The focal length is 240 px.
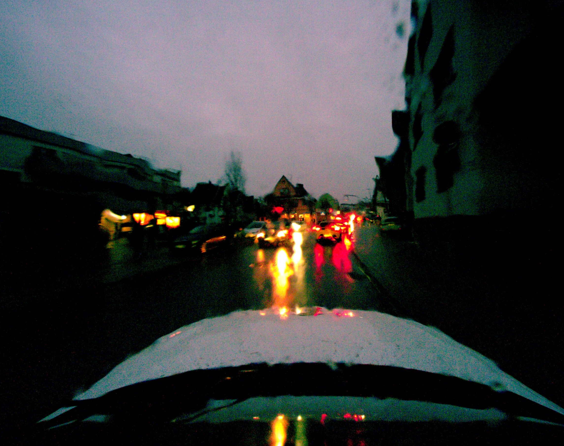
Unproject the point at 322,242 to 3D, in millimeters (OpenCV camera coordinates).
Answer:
(2713, 1251, 15614)

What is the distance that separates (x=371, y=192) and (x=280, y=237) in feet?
109

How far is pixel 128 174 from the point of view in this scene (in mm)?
32400

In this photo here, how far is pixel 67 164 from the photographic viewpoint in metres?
24.0

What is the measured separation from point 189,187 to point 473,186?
2050 cm

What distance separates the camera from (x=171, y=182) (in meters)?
40.6

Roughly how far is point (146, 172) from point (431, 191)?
122 feet

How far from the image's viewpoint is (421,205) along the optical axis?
1030 centimetres

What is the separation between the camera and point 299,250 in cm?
1189

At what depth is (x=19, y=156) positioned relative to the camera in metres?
21.9

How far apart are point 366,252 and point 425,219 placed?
273cm

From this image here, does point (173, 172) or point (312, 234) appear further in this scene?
point (173, 172)

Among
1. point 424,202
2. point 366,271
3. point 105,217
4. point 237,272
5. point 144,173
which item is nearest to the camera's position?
point 366,271

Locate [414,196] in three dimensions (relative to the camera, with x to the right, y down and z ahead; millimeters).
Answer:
(6991, -1362, 11945)

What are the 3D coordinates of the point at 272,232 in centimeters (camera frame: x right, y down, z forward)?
(-55, 58, 1538)

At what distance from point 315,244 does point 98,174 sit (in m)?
25.4

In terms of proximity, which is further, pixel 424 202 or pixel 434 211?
pixel 424 202

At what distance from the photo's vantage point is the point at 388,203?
29.7 metres

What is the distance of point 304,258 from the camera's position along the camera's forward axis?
9.34 metres

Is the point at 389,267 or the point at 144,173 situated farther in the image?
the point at 144,173

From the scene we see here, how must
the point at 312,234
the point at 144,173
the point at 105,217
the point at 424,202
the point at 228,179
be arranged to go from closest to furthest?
the point at 424,202, the point at 105,217, the point at 312,234, the point at 228,179, the point at 144,173

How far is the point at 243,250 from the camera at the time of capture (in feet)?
54.1

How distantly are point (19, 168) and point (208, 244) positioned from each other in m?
21.5
